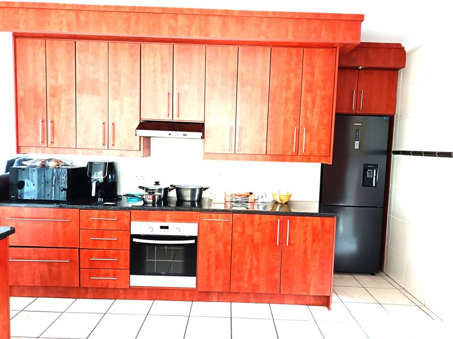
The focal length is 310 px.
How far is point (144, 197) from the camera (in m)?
2.914
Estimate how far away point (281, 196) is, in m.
3.089
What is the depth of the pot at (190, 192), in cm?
316.1
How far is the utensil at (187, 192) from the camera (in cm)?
316.1
